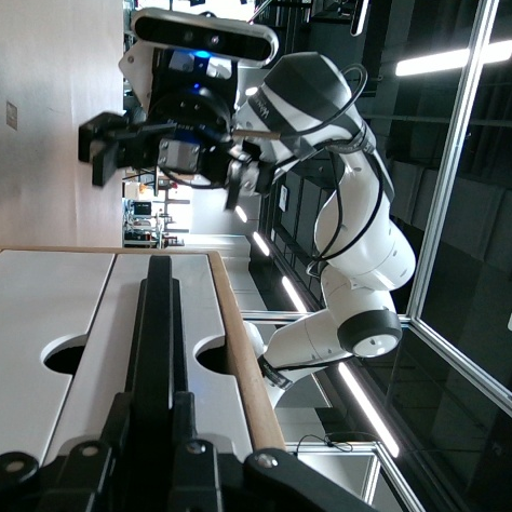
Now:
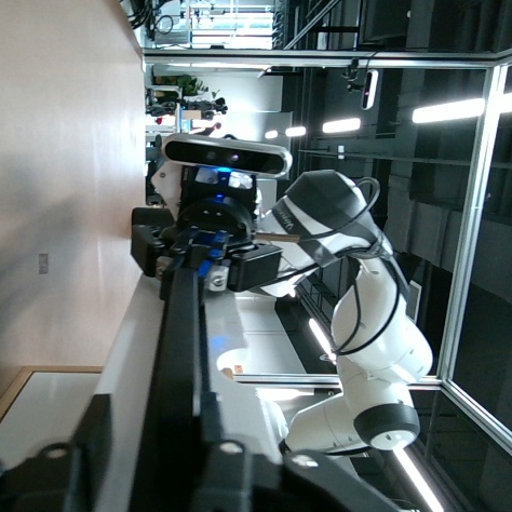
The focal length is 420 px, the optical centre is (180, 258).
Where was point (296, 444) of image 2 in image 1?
[274, 358]
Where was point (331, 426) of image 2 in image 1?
[311, 338]
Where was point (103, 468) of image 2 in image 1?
on the gripper
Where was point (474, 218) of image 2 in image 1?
[455, 157]
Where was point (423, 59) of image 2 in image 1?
out of view
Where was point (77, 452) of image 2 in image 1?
on the gripper
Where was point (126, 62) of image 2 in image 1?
out of view
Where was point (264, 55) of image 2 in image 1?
out of view
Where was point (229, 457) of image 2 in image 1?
on the gripper
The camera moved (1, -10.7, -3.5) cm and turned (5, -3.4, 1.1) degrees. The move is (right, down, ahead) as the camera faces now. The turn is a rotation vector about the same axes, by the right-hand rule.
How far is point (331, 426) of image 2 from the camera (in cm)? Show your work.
Match in image 1: (311, 338)
Lens distortion: small
Without the rotation = (311, 338) rotated by (-5, 3.4, -1.1) degrees = (344, 376)
Disparity in y = 376 − 426 = -50 px
Pixels from centre = 376 − 258 = 118 px
Depth = (focal length × move down − pixels from centre × move ahead) / disparity = (420 × (-10.7) − 118 × (-3.5)) / (-50) = (-4494 − (-413)) / (-50) = -4081 / (-50) = 81.6 cm
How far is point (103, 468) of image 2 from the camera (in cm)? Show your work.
Match in image 1: it moves with the camera, so can't triangulate
Estimated depth ≈ 13.5 cm
